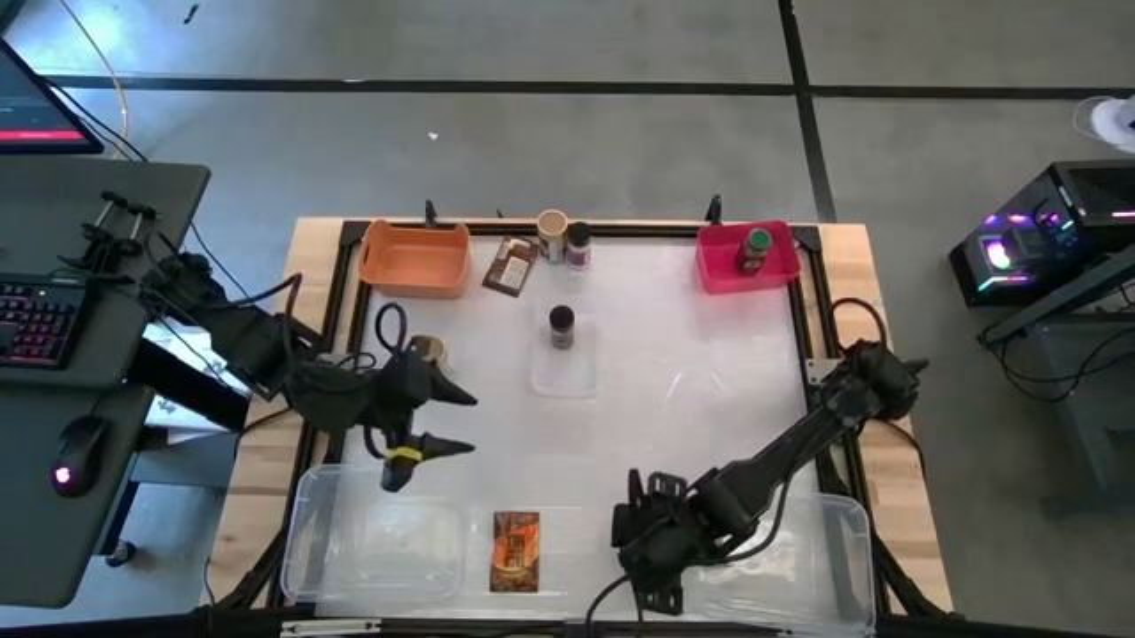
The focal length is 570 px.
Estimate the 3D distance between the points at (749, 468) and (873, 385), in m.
0.19
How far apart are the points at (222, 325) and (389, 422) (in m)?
0.20
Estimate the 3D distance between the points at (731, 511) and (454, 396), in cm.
34.4
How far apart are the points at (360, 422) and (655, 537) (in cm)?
34.9
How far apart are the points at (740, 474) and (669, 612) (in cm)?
22.1
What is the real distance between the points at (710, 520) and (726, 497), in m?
0.03
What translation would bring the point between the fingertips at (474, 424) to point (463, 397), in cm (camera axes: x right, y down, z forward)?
-1.4, -3.2, 0.4
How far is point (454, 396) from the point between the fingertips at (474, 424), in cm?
4.2
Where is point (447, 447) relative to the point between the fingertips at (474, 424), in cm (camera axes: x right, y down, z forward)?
-2.3, 1.8, -4.7
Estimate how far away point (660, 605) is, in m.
0.70
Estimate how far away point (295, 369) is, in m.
0.51
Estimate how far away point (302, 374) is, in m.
0.52
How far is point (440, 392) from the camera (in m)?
0.69
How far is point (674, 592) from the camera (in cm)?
70.9
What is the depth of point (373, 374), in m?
0.62
